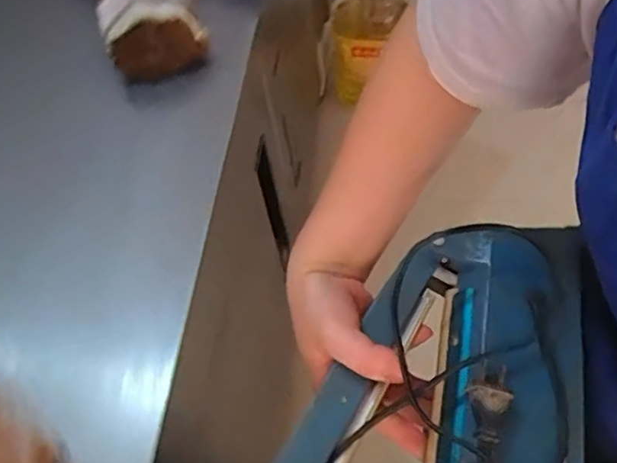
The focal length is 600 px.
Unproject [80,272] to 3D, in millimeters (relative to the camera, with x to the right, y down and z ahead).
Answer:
(-645, 120, 1770)

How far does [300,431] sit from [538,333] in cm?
16.2

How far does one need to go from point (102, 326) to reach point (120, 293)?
0.14 metres

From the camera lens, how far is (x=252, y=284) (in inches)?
44.64

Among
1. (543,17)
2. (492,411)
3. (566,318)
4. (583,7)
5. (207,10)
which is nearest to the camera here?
(583,7)

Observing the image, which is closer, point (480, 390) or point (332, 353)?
point (480, 390)

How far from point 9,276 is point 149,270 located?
375mm

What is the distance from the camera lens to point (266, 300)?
1.17 m

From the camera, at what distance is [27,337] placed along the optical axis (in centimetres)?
186.4

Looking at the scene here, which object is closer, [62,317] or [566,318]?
[566,318]

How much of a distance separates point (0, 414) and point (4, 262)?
1.47 meters

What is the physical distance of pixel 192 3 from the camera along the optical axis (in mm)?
946

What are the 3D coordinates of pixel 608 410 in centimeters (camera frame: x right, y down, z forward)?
(18.7, 11.1, 35.3)

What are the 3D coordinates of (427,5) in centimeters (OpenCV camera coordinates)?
(8.0, -14.9, 39.4)

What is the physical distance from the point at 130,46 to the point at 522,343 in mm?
722

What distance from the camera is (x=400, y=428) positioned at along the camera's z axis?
0.38 metres

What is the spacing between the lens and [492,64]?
33.3 cm

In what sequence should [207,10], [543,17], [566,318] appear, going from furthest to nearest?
[207,10], [566,318], [543,17]

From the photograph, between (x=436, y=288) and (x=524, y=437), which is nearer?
(x=524, y=437)

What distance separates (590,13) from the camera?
0.26 meters

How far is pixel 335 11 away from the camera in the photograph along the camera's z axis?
1818 millimetres

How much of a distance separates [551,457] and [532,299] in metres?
0.10

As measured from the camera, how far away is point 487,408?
0.33 meters
